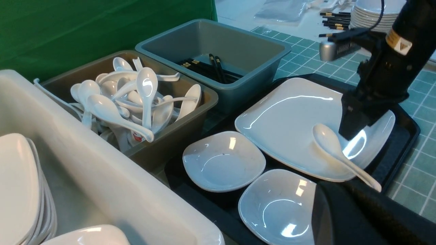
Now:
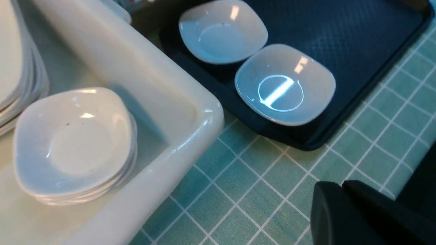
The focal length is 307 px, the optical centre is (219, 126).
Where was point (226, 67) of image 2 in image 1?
[228, 194]
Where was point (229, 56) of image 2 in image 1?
[230, 184]
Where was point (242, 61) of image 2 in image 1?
[244, 187]
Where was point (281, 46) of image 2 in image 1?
[280, 171]
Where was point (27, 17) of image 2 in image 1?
[45, 162]
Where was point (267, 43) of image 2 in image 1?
[266, 169]
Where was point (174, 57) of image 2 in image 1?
[178, 189]
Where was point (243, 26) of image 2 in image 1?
[241, 154]
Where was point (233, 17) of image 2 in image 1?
[231, 148]
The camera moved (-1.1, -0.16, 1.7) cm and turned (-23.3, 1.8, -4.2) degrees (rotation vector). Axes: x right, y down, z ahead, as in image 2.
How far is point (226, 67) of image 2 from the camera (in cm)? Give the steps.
In image 1: (228, 194)
Lens distortion: small
With the camera's turn undone = (228, 194) rotated by (23.3, -1.8, 4.2) degrees = (218, 68)
Parallax in x = 218 − 226 = -8 px, too small to triangulate
Estimated depth ≈ 45.1 cm
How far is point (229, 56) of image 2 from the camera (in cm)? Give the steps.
In image 1: (230, 184)
Lens distortion: small
With the camera's turn undone = (230, 184) rotated by (23.3, -1.8, 4.2) degrees = (221, 58)
Parallax in x = 221 − 229 = -8 px, too small to triangulate
Estimated depth ≈ 46.9 cm
